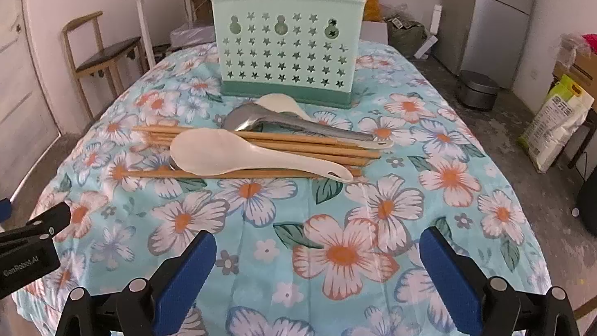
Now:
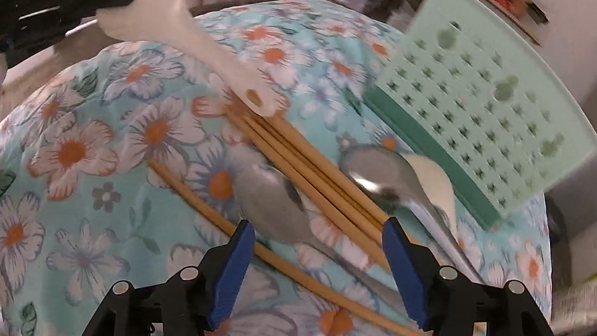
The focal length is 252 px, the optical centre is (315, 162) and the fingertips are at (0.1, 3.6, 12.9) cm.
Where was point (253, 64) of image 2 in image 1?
[149, 115]
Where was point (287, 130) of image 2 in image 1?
[183, 130]
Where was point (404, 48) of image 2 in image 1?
[222, 49]
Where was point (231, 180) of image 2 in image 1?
[167, 165]
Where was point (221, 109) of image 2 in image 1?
[146, 145]
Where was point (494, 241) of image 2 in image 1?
[358, 110]
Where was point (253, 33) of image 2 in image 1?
[140, 101]
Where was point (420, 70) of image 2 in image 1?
[236, 54]
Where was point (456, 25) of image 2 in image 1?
[234, 17]
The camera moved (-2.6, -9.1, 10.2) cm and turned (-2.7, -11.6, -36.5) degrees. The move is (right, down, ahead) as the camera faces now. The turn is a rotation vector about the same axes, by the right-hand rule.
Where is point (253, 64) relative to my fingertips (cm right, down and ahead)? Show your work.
Match in image 1: (149, 115)
Lens distortion: too large to triangulate
Depth ≈ 19.0 cm
Right of the camera ≈ -5.1 cm
Down from the camera ≈ -8.0 cm
Offset = (right, down, depth) - fingertips = (-5.1, -8.0, 19.0) - (0.1, 3.6, 12.9) = (-5.2, -11.6, 6.1) cm
Would closing now pinch that exact spot? no
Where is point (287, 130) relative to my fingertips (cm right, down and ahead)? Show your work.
Match in image 1: (183, 130)
Lens distortion: too large to triangulate
Depth ≈ 16.1 cm
Right of the camera = (x - centre x) · depth / focal length = (287 - 315) · 16.1 / 252 = -1.8 cm
Down from the camera = (y - centre y) · depth / focal length = (130 - 162) · 16.1 / 252 = -2.0 cm
Offset = (right, down, depth) - fingertips = (-1.8, -2.0, 16.1) - (0.1, 3.6, 12.9) = (-1.9, -5.6, 3.2) cm
Would closing now pinch that exact spot? no
